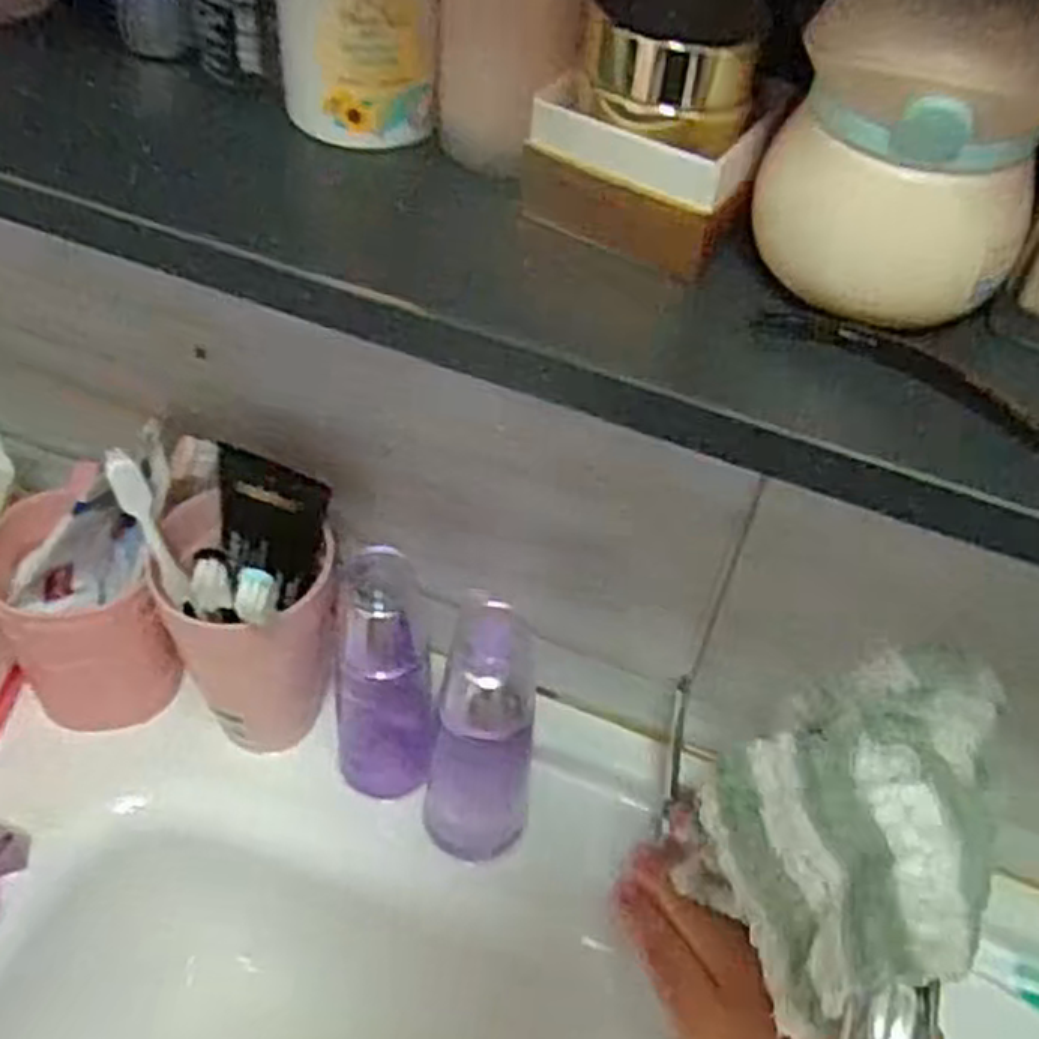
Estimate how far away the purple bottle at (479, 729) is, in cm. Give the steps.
Edge pixels: (504, 602), (467, 860)
Actual size: about 11.9 cm
Size in pixels = sqrt((504 - 467)^2 + (860 - 602)^2) = 261 px
Focal length: about 1070 px
Depth = focal length * actual size / size in pixels = 1070 * 11.9 / 261 = 48.8 cm
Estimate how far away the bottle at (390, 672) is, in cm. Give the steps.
Edge pixels: (374, 546), (389, 799)
Actual size: about 12.0 cm
Size in pixels = sqrt((389 - 374)^2 + (799 - 546)^2) = 253 px
Depth = focal length * actual size / size in pixels = 1070 * 12.0 / 253 = 50.8 cm
